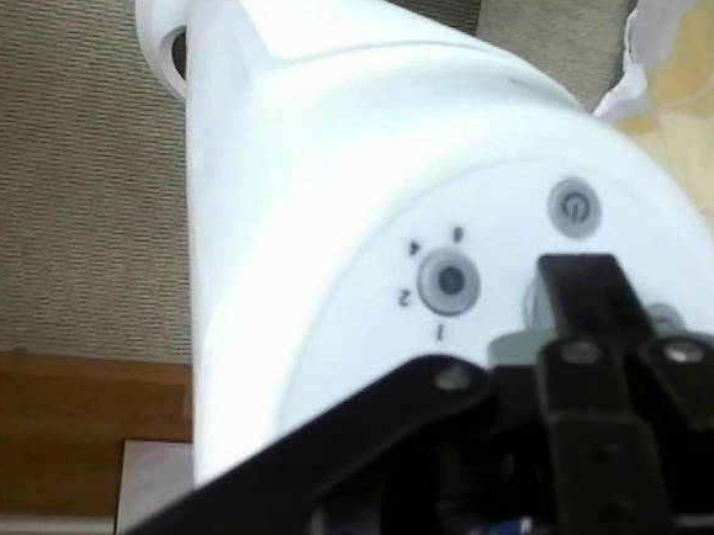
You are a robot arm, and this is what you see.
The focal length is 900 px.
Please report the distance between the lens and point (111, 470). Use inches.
47.1

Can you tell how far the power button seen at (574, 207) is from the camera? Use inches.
7.1

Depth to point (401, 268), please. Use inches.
6.6

